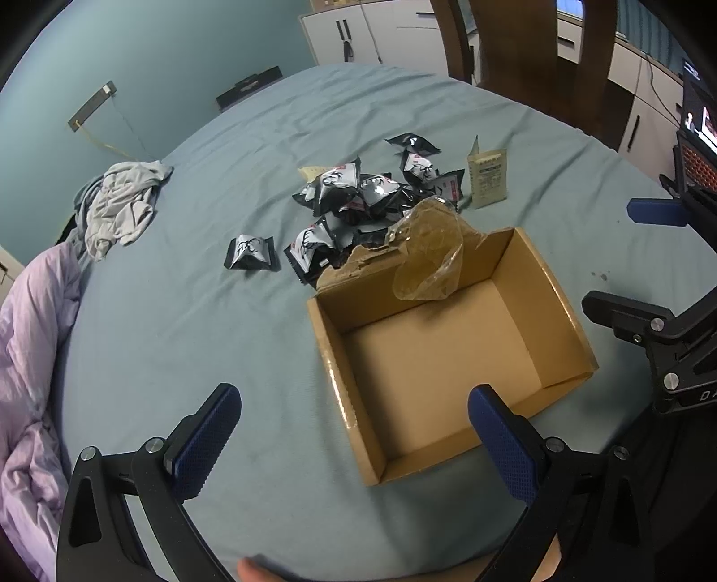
The estimated depth of point (498, 327) from the camera is 23.3 centimetres.
Point (169, 144) sits 116.8 centimetres from the camera.
In the real scene, point (265, 148) and point (517, 297) are separated by 49.6 centimetres, point to point.
